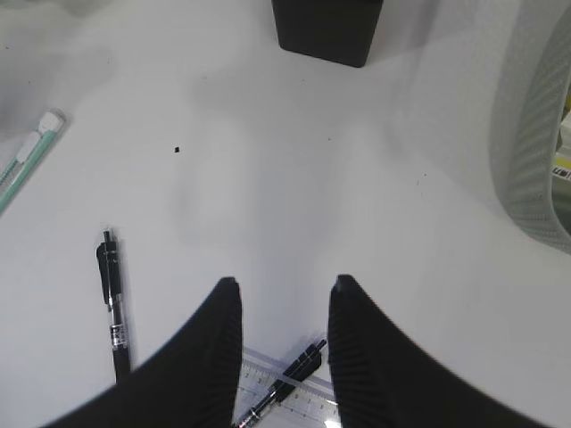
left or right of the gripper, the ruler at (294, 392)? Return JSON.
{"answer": "right"}

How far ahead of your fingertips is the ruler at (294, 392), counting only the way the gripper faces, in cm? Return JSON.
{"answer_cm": 14.6}

